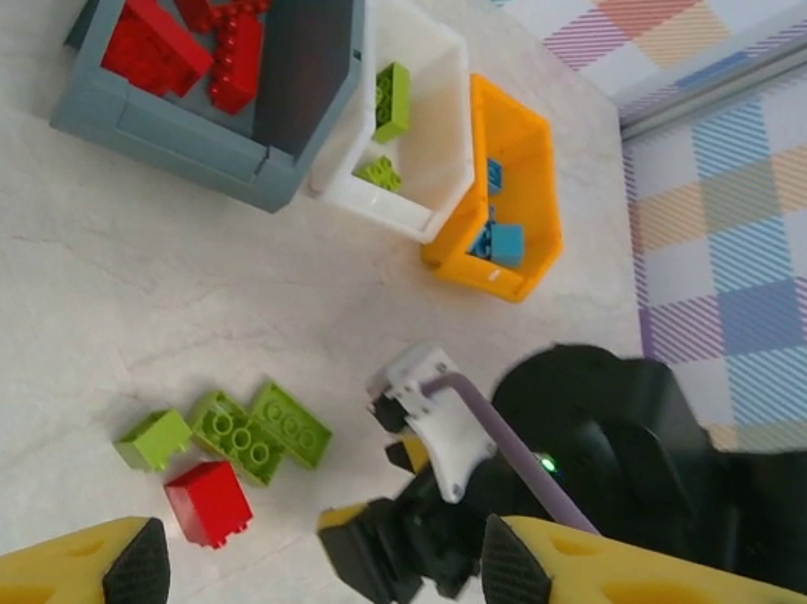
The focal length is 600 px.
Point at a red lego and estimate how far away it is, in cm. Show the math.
Position in the image: (209, 502)
Endpoints: (194, 469), (226, 540)
Apparent span = √((226 − 194)² + (540 − 469)²) = 78 px
Physical span ≈ 4.5 cm
Depth = focal length × physical span / apparent span = 600 × 4.5 / 78 = 34.6 cm
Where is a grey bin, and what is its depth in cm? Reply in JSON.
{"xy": [253, 157], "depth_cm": 38.1}
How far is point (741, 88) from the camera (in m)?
0.82
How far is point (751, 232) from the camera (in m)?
0.79
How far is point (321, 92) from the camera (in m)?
0.39
